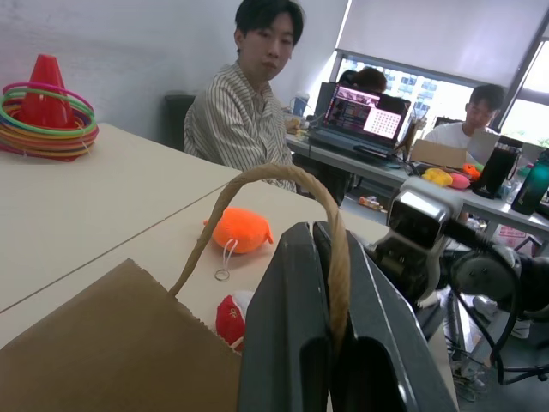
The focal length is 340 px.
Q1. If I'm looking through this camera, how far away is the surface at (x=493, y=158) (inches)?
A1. around 42.6 inches

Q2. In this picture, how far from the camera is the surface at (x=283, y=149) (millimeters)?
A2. around 1251 millimeters

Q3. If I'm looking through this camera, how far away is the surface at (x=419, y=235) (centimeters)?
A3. around 27.6 centimeters

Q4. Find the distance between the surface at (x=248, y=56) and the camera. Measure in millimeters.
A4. around 1049 millimeters

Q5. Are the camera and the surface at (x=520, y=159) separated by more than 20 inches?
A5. yes

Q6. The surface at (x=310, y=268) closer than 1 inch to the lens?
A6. no

